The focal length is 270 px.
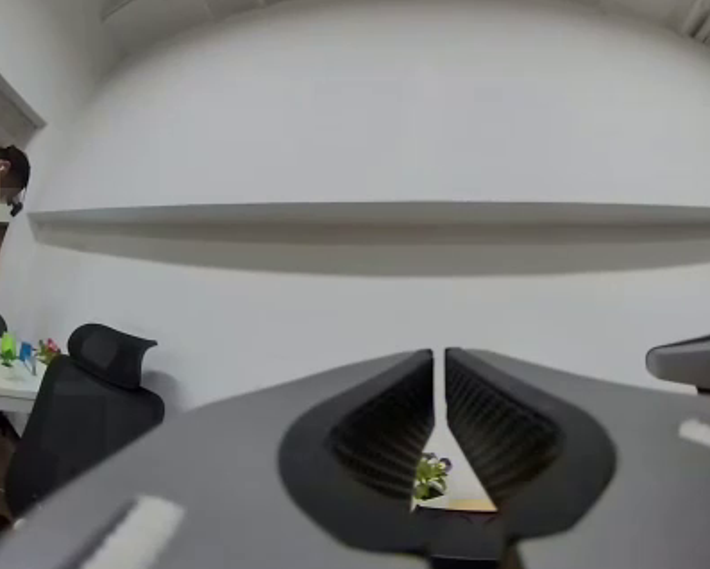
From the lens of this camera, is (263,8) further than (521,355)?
Yes

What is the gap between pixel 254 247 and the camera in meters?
0.880

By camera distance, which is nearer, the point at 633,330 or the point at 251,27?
the point at 633,330

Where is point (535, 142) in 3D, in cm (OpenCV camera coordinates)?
(49.6, -38.7, 56.5)

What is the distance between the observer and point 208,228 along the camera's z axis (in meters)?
0.953

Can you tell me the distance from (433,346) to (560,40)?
138.1 cm

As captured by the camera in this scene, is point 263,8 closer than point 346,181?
No

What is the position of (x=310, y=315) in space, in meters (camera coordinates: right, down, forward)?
(-0.124, 0.088, 0.783)

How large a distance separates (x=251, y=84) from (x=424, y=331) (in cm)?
113.1

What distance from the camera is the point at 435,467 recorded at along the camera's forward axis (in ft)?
1.749

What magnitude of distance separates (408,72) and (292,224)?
2.176 feet

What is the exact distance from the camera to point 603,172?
49.2 centimetres

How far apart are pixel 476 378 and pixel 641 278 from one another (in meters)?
0.911

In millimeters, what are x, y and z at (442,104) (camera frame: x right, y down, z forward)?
(249, -548, 671)

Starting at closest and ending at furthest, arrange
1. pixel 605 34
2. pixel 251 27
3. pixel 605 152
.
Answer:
pixel 605 152, pixel 605 34, pixel 251 27

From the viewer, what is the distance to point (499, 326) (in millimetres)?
643

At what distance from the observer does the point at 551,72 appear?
603mm

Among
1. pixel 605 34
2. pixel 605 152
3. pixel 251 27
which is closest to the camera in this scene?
pixel 605 152

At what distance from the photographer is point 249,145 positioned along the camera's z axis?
805mm

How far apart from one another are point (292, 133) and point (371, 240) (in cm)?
42.4

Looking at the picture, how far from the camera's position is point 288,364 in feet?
2.527

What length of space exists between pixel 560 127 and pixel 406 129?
483 millimetres

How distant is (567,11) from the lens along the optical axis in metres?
0.664
